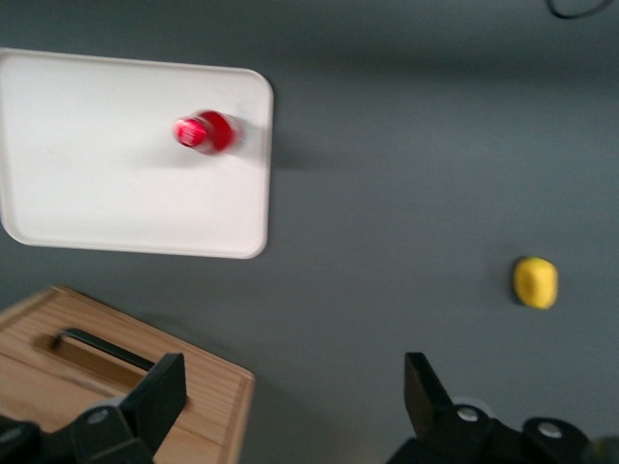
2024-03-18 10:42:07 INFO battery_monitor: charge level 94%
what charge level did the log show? 94%
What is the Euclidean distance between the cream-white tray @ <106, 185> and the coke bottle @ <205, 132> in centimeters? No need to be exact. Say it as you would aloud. twenty-four centimetres
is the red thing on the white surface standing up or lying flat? it looks like it's standing upright.
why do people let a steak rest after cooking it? resting helps the meat hold onto its juices when you cut it.
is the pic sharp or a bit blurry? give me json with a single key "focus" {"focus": "a bit blurry"}
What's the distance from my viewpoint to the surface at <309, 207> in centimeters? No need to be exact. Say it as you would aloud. fifty-six centimetres
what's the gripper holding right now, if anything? nothing, as far as i can see
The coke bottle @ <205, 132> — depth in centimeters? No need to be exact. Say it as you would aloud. thirty-nine centimetres
